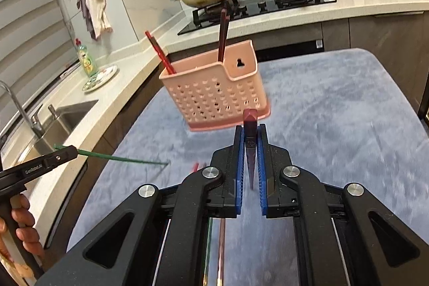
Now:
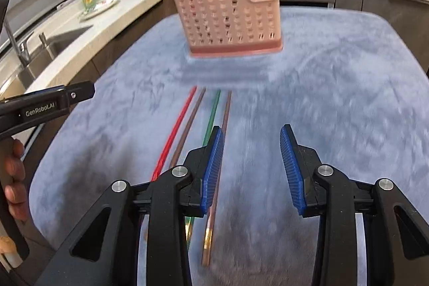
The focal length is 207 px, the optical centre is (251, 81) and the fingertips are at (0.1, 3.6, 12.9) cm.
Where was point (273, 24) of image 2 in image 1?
[256, 96]
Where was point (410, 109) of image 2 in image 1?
[394, 153]
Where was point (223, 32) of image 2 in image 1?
[213, 110]
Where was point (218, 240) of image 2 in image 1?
out of view
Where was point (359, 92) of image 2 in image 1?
[342, 147]
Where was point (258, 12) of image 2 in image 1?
[240, 89]
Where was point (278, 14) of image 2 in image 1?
[259, 85]
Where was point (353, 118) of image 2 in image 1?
[335, 177]
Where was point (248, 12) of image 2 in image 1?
[231, 91]
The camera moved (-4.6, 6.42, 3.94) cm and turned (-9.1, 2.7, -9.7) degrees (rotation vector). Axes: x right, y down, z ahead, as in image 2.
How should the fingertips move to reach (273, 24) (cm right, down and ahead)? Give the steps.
Same point in image 1: (256, 96)
Lens distortion: small
Corrected for the turn = (256, 96) rotated by (9.1, -2.7, 9.7) degrees = (246, 63)
Disparity in y = 63 - 24 = 39 px
Pixels from centre = 63 - 81 = -18 px
Depth = (focal length * move down - pixels from centre * move ahead) / disparity = (207 * 6.42 - (-18) * 3.94) / 39 = (1328.94 - (-70.92)) / 39 = 1399.86 / 39 = 35.9 cm
Right of the camera: about 3.9 cm
Down from the camera: about -10.2 cm
Offset = (right, down, depth) - fingertips = (3.9, -10.2, 35.9) - (0.1, 3.6, 12.9) = (3.8, -13.8, 23.0) cm
Between the fingers? no
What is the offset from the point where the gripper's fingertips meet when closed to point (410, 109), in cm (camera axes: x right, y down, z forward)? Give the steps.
Same point in image 1: (394, 153)
Lens distortion: too large to triangulate
Depth by eye: about 23.7 cm
Right of the camera: about 23.7 cm
Down from the camera: about 4.1 cm
Offset = (right, down, depth) - fingertips = (23.7, 4.1, 23.7) - (0.1, 3.6, 12.9) = (23.6, 0.5, 10.8) cm
Between the fingers? no
